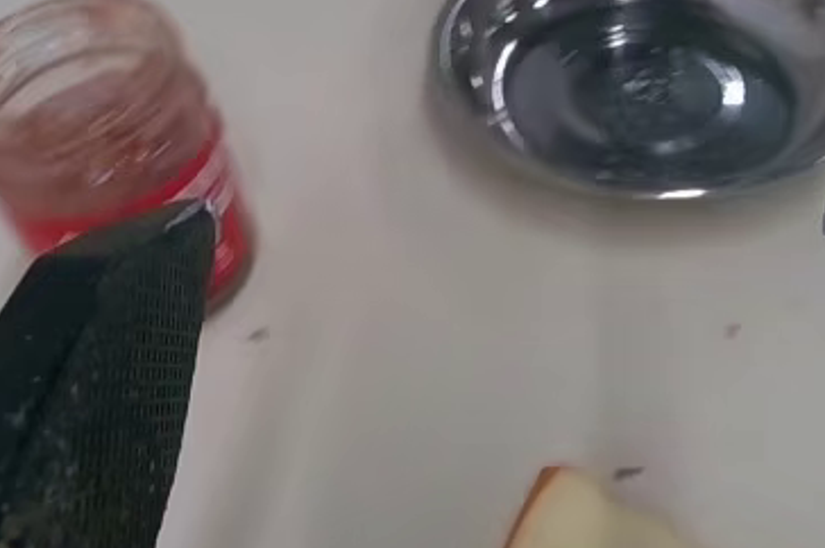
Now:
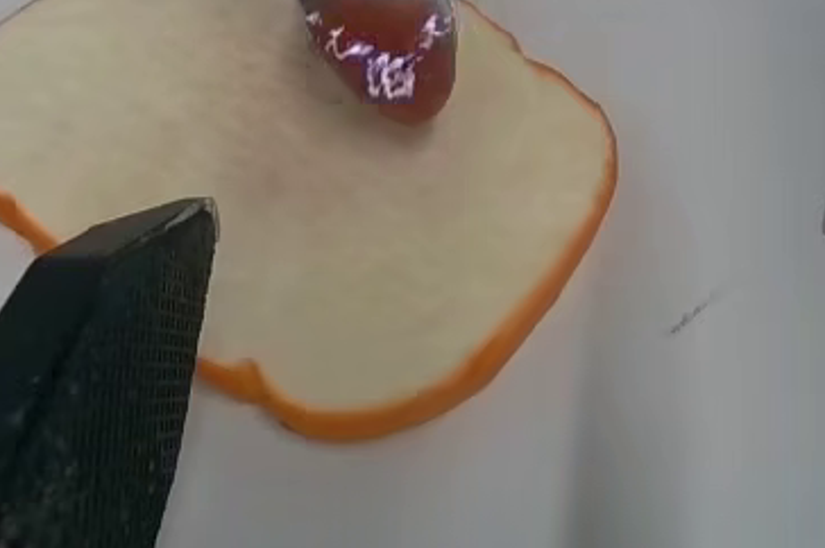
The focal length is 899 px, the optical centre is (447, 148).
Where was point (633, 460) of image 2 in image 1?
out of view
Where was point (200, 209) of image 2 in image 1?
on the gripper
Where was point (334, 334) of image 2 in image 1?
out of view
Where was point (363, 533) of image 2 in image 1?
out of view
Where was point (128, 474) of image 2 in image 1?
on the gripper
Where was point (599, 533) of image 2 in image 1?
out of view
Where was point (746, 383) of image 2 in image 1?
out of view
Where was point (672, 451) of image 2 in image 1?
out of view
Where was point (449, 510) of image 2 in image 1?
out of view
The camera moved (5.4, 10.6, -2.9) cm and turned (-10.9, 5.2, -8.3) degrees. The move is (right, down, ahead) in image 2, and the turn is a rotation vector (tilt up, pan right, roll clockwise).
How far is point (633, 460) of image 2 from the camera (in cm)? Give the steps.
Same point in image 1: out of view, so can't triangulate
Depth by eye ≈ 16.6 cm
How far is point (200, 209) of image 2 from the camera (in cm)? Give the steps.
Same point in image 1: it moves with the camera, so can't triangulate
Depth by eye ≈ 10.2 cm
